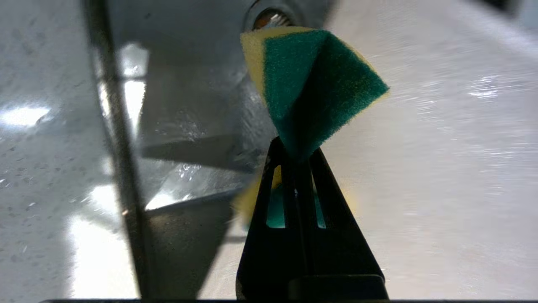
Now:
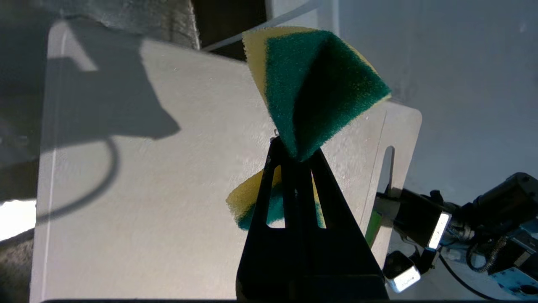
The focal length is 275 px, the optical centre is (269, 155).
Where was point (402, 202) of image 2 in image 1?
out of view
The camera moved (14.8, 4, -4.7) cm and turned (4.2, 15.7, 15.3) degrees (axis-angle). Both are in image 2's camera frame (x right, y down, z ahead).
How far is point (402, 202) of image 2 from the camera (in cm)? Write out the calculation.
Match in image 1: out of view, so can't triangulate
Depth by eye ≈ 34.8 cm
